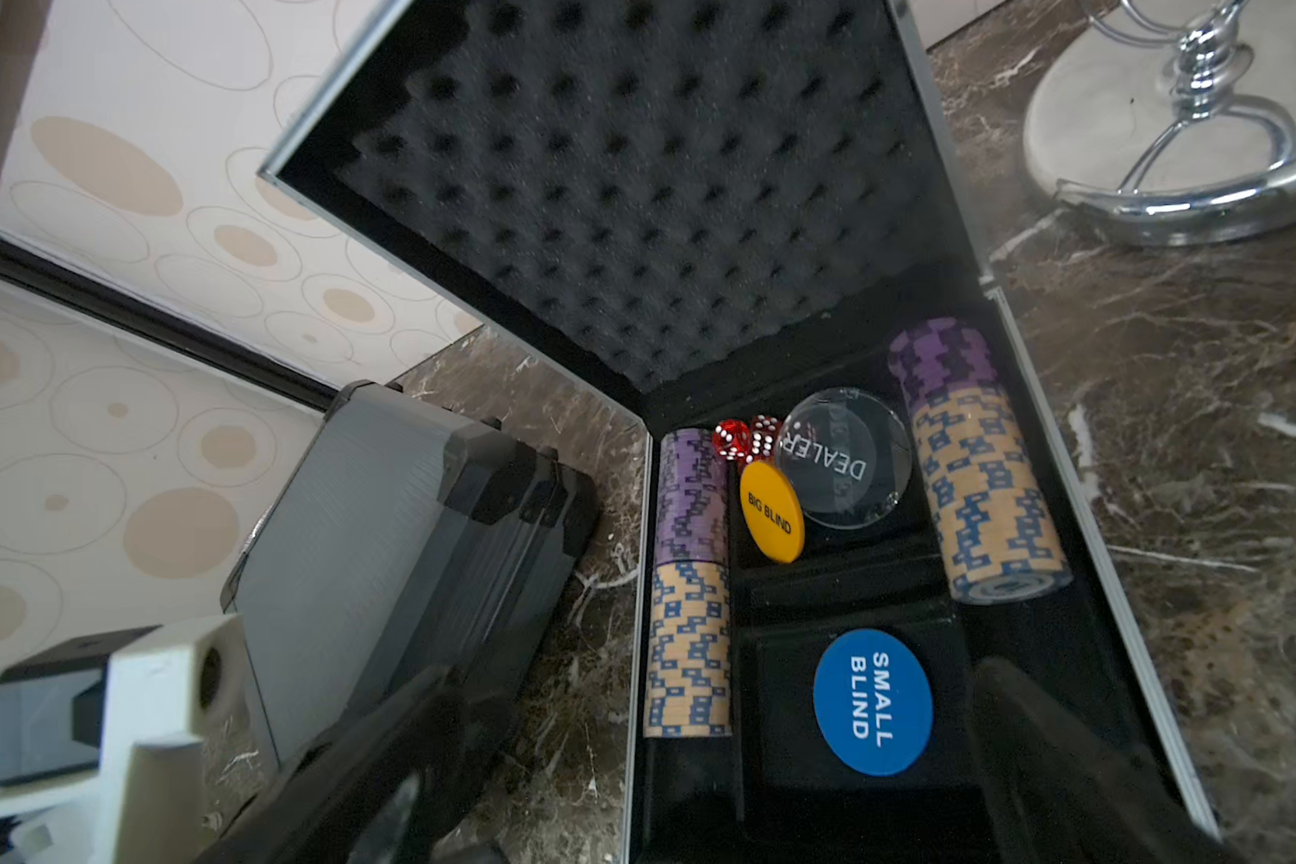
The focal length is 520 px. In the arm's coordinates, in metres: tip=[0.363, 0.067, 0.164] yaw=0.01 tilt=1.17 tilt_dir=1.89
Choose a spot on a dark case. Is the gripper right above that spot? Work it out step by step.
Dark case: at (627, 128)
Spot straight below the gripper: (945, 741)
Gap right in the image ≈ -0.027 m
Gap up in the image ≈ 0.170 m
Image right, in the arm's axes = (cos(yaw), sin(yaw)) = (cos(0.01), sin(0.01)) = (1.000, 0.010)
Image up, in the arm's axes = (-sin(yaw), cos(yaw)) = (-0.010, 1.000)
Move = gap right × image right + gap up × image up = -0.027 × (1.000, 0.010) + 0.170 × (-0.010, 1.000) = (-0.029, 0.170) m
Target = tip + move = (0.363, 0.067) + (-0.029, 0.170) = (0.334, 0.237) m
Distance to move = √((-0.029)² + 0.170²) = 0.172 m
Lined up (within 0.02 m)? 0.172 ≥ 0.02, so no
